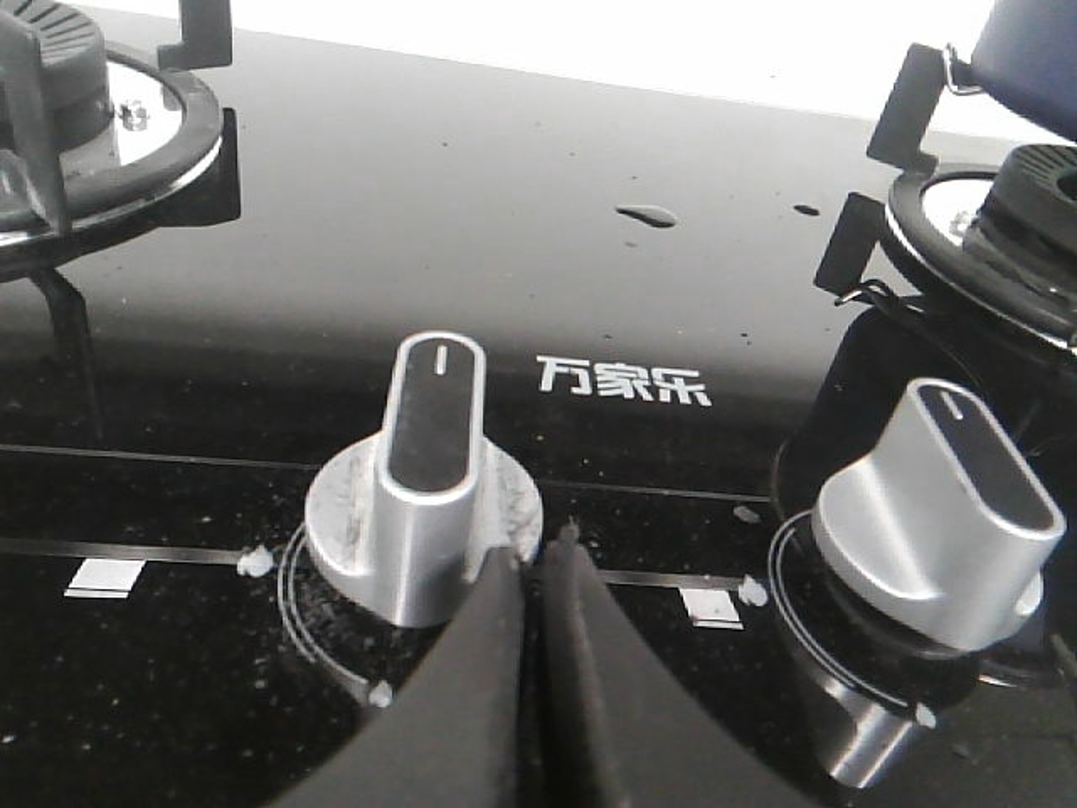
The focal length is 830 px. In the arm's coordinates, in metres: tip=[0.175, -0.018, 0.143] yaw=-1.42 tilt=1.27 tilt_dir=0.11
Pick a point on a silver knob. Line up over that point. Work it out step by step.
Silver knob: at (429, 489)
Where the gripper would land: (498, 742)
Gap right in the picture ~ -0.018 m
Gap up in the picture ~ 0.017 m
Picture right, in the arm's axes = (cos(yaw), sin(yaw)) = (cos(-1.42), sin(-1.42)) = (0.150, -0.989)
Picture up, in the arm's axes = (-sin(yaw), cos(yaw)) = (0.989, 0.150)
Move = gap right * picture right + gap up * picture up = -0.018 * (0.150, -0.989) + 0.017 * (0.989, 0.150) = (0.014, 0.020) m
Target = tip + move = (0.175, -0.018) + (0.014, 0.020) = (0.189, 0.002) m
Length of the move = sqrt(0.014**2 + 0.020**2) = 0.024 m
Lined up to begin with (within 0.02 m)? 0.024 >= 0.02, so no
